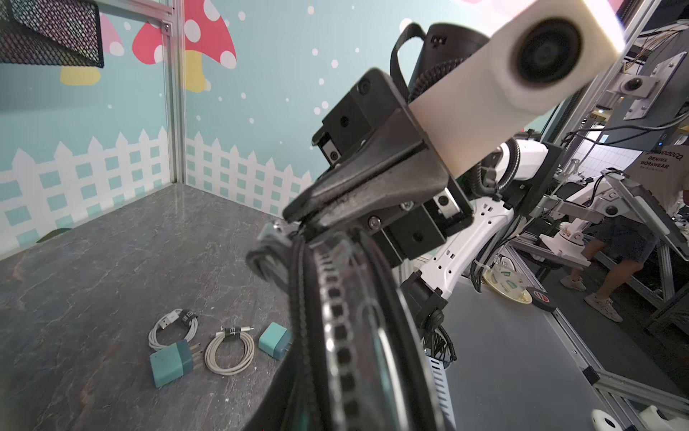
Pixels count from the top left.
distance camera to the spot at pixel (601, 196) ... 0.660 m.
the spot at pixel (96, 355) z distance from camera ... 0.350 m.
camera depth of the spot at pixel (554, 50) ... 0.086 m.
sensor-to-spot at pixel (94, 151) distance ... 0.558 m.
Euclidean distance the spot at pixel (324, 100) to the spot at pixel (94, 151) ... 0.556 m.
point-to-point distance the spot at pixel (96, 355)–the spot at pixel (381, 78) ... 0.516 m.
depth at the spot at pixel (459, 339) ... 0.561 m.
closer one (the spot at pixel (324, 100), the spot at pixel (381, 78)) ... The spot at pixel (381, 78).
